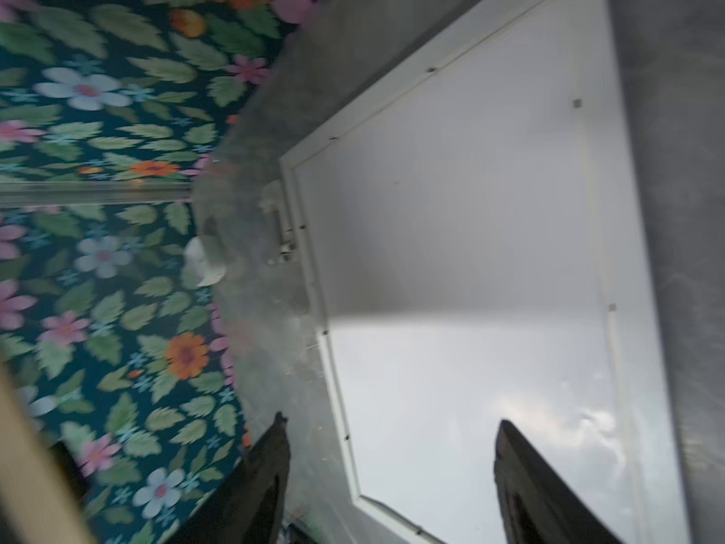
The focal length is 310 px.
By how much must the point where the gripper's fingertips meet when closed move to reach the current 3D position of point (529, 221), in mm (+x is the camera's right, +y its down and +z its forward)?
(105, -79, 98)

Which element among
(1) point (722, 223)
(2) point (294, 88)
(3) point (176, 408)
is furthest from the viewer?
(3) point (176, 408)

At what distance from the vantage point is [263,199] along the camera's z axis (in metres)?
0.484

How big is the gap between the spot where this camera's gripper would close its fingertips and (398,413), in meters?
0.254

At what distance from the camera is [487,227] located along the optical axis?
0.710 feet

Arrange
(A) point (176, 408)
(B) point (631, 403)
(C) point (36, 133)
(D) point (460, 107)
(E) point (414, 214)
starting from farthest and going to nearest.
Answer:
(A) point (176, 408)
(C) point (36, 133)
(E) point (414, 214)
(D) point (460, 107)
(B) point (631, 403)

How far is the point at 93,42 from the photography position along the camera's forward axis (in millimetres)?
369

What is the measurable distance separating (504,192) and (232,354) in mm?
748

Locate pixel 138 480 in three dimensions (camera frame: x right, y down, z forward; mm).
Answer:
(-489, 429, 727)

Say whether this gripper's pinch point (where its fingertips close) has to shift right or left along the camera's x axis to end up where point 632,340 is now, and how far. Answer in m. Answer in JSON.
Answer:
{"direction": "right", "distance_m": 0.147}

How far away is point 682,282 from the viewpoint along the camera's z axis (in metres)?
0.154

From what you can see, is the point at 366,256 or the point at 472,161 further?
the point at 366,256

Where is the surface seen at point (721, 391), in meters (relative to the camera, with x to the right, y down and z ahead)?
(0.198, 0.062, 0.152)

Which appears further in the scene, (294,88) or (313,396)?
(313,396)

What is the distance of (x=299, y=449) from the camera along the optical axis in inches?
23.21

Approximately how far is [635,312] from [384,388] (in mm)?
242

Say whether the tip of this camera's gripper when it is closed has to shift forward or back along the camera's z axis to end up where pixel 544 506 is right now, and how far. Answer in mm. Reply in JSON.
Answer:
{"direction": "back", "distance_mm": 34}

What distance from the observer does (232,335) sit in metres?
0.752

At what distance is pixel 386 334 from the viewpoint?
0.320 meters

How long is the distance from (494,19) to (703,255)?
18.4cm

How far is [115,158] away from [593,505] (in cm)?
84.5

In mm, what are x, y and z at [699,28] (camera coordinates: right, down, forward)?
(166, -113, 131)

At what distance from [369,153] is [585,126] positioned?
18.1 cm

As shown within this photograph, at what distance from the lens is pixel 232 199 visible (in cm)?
60.8

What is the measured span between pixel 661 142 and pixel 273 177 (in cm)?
44.8

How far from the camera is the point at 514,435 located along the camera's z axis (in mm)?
82

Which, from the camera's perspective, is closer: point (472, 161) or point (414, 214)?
point (472, 161)
